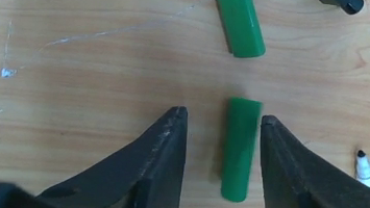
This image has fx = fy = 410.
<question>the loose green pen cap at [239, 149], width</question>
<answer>~0.012 metres</answer>
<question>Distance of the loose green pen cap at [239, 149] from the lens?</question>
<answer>~0.160 metres</answer>
